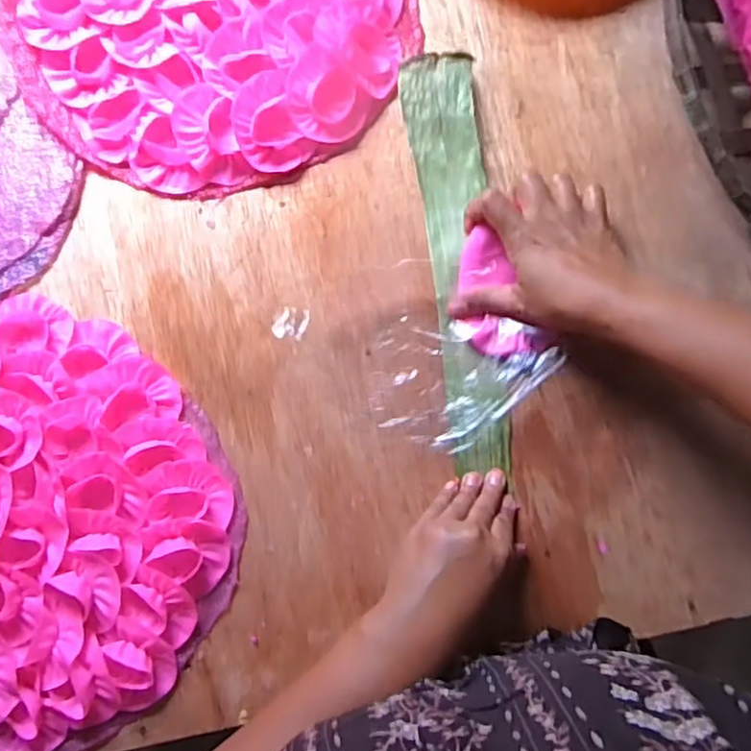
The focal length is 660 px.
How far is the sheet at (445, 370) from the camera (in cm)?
51.1
